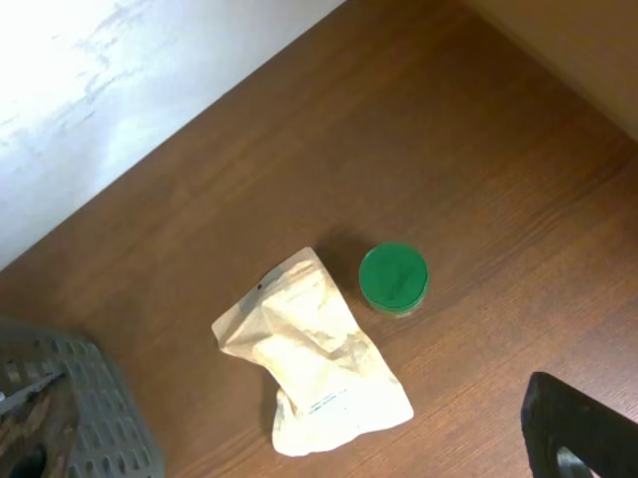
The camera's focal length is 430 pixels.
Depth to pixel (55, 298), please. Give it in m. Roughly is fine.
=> 0.58
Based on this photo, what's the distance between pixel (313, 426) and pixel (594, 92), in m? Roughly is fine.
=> 0.49
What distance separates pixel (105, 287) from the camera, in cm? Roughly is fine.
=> 57
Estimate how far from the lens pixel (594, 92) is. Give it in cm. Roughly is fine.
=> 51
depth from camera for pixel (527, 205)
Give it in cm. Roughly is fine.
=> 49
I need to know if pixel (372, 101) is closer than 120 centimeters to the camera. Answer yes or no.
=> Yes.
